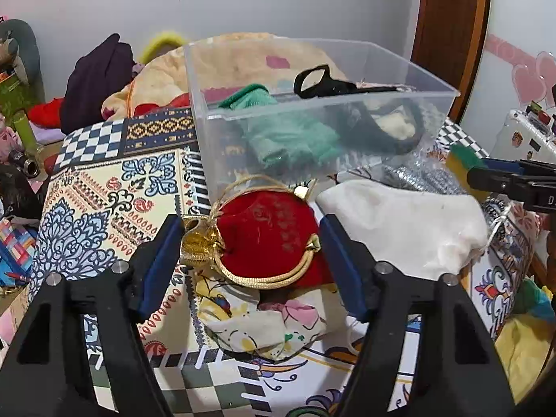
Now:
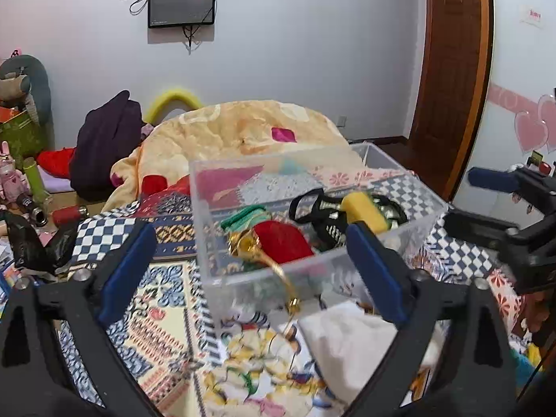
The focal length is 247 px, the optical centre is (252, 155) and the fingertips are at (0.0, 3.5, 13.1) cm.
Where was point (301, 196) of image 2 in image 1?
[307, 72]
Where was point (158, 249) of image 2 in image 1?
[148, 141]
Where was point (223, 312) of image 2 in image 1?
[222, 193]
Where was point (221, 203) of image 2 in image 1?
[218, 99]
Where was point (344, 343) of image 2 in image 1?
[378, 215]
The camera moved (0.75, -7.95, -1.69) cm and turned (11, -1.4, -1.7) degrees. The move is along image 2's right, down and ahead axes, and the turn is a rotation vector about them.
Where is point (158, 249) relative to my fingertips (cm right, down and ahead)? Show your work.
Same point in image 1: (148, 141)
Lens distortion: too large to triangulate
Depth by eye ≈ 25.3 cm
Right of the camera ≈ -10.8 cm
Down from the camera ≈ 10.8 cm
Offset = (right, down, depth) − fingertips = (-10.8, 10.8, 25.3) − (0.0, 3.5, 13.1) = (-10.8, 7.3, 12.2) cm
Between the fingers? no
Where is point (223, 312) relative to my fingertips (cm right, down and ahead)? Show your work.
Same point in image 1: (222, 193)
Lens distortion: too large to triangulate
Depth by eye ≈ 17.3 cm
Right of the camera ≈ -2.4 cm
Down from the camera ≈ 13.0 cm
Offset = (right, down, depth) − fingertips = (-2.4, 13.0, 17.3) − (0.0, 3.5, 13.1) = (-2.4, 9.5, 4.2) cm
Between the fingers? no
